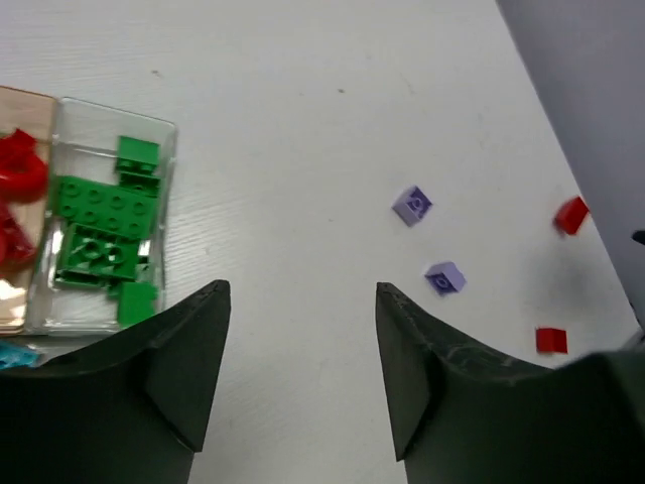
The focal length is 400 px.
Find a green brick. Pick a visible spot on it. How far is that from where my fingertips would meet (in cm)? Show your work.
Where the fingertips would meet: pixel (300, 290), depth ≈ 14.9 cm
Green brick: pixel (137, 296), depth ≈ 27.3 cm
Forward = object depth − fingertip depth = 27.3 − 14.9 = 12.4 cm
Right of the fingertips ≈ -11.7 cm
Down from the fingertips ≈ 1.9 cm
Straight-line distance = √(forward² + right² + down²) = √(12.4² + (-11.7)² + 1.9²) = 17.2 cm
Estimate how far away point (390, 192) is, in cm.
47.0
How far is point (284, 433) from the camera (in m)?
0.357
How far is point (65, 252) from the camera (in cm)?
26.8
